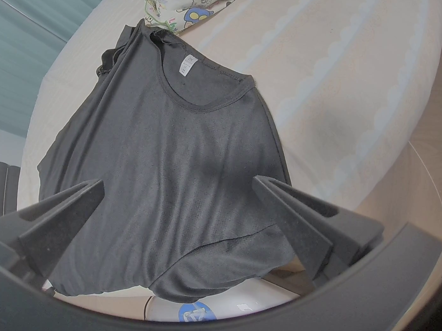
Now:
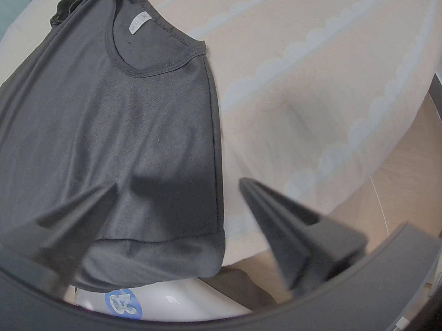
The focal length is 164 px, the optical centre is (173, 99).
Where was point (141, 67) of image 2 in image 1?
[204, 104]
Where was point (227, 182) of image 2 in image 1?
[293, 179]
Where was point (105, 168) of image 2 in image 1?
[194, 189]
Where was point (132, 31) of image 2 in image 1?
[184, 73]
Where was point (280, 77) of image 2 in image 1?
[315, 91]
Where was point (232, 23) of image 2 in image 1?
[267, 54]
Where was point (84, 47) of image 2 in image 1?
[141, 93]
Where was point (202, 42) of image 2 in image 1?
[250, 76]
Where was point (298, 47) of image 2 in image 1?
[323, 63]
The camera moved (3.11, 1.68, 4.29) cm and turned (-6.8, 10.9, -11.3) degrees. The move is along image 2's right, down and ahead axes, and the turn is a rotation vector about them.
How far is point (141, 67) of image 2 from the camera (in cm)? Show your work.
Same point in image 1: (204, 104)
Lens distortion: small
Corrected for the turn = (204, 104) rotated by (6.8, -10.9, 11.3) degrees = (173, 87)
Parallax in x = 173 - 141 = 32 px
Pixels from centre = 173 - 173 = 0 px
Depth = (focal length × move right - pixels from centre × move ahead) / parallax = (164 × 3.11 - 0 × 4.29) / 32 = (510.04 - 0) / 32 = 510.04 / 32 = 15.9 cm
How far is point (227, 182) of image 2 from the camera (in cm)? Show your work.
Same point in image 1: (293, 179)
Lens distortion: too large to triangulate
Depth ≈ 9.6 cm
